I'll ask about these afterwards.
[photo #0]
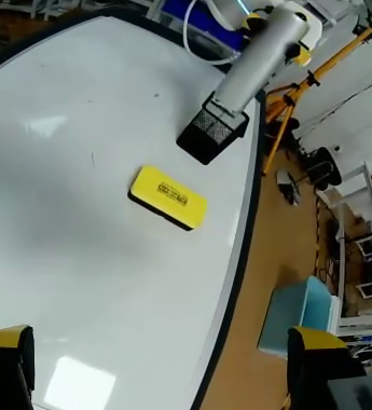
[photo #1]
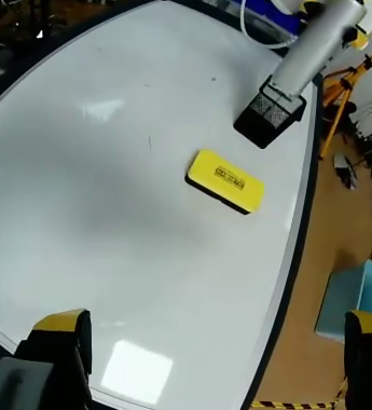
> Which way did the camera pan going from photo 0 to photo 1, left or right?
left
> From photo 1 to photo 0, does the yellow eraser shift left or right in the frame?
left
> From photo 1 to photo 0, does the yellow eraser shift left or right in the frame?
left
